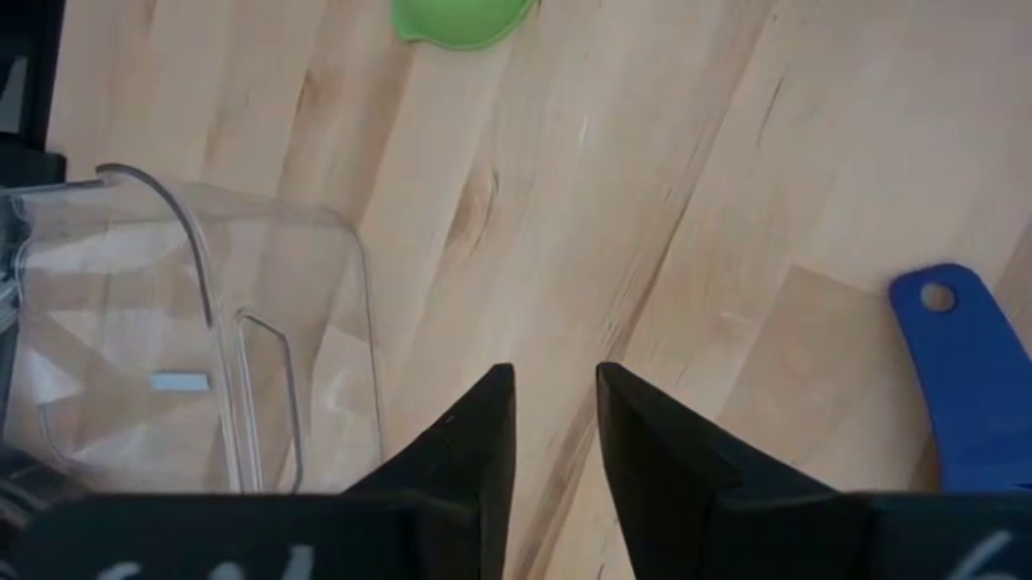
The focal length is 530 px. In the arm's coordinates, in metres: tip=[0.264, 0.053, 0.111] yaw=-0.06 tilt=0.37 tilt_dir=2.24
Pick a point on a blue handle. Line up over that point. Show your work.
Blue handle: pixel (968, 371)
Spot straight below the gripper: (604, 310)
Offset right in the image ≈ 0.128 m
Offset up in the image ≈ -0.016 m
Image right, in the arm's axes = (cos(yaw), sin(yaw)) = (cos(-0.06), sin(-0.06)) = (0.998, -0.060)
Image up, in the arm's axes = (-sin(yaw), cos(yaw)) = (0.060, 0.998)
Move = offset right × image right + offset up × image up = 0.128 × (0.998, -0.060) + (-0.016) × (0.060, 0.998) = (0.127, -0.024) m
Target = tip + move = (0.264, 0.053) + (0.127, -0.024) = (0.391, 0.029) m
Length of the move = √(0.127² + (-0.024)²) = 0.129 m
Already lined up (within 0.02 m)? 0.129 ≥ 0.02, so no
